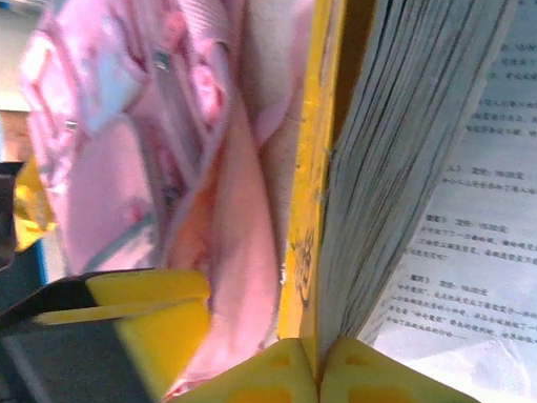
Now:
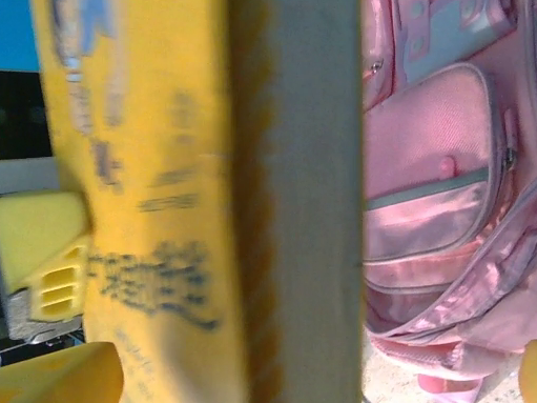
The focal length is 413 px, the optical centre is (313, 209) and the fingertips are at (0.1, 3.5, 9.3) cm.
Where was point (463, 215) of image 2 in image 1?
[146, 260]
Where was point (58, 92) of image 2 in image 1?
out of view
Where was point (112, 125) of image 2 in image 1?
out of view
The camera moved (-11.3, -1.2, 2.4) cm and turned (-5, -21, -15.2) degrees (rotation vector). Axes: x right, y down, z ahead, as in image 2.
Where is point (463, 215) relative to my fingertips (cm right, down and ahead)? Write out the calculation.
In image 1: (146, 260)
Lens distortion: small
Without the rotation = (146, 260) rotated by (5, 21, 15.2) degrees = (302, 199)
Disparity in x = 302 - 463 = -161 px
Pixels from centre = 302 - 313 = -11 px
Depth = (focal length * move right - pixels from centre * move ahead) / disparity = (413 * (-11.3) - (-11) * 2.4) / (-161) = (-4666.9 - (-26.4)) / (-161) = -4640.5 / (-161) = 28.8 cm
Right of the camera = (x - centre x) * depth / focal length = (463 - 313) * 28.8 / 413 = 10.5 cm
Down from the camera = (y - centre y) * depth / focal length = (215 - 209) * 28.8 / 413 = 0.4 cm
Offset = (right, down, depth) - fingertips = (10.5, 0.4, 28.8) - (0.1, 3.5, 9.3) = (10.4, -3.1, 19.5) cm
Between the fingers? no
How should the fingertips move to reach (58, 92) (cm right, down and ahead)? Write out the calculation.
In image 1: out of view, so can't triangulate
Depth by eye ~ 14.7 cm
Right of the camera = (x - centre x) * depth / focal length = (58 - 313) * 14.7 / 413 = -9.1 cm
Down from the camera = (y - centre y) * depth / focal length = (92 - 209) * 14.7 / 413 = -4.2 cm
Offset = (right, down, depth) - fingertips = (-9.1, -4.2, 14.7) - (0.1, 3.5, 9.3) = (-9.2, -7.7, 5.4) cm
Between the fingers? no
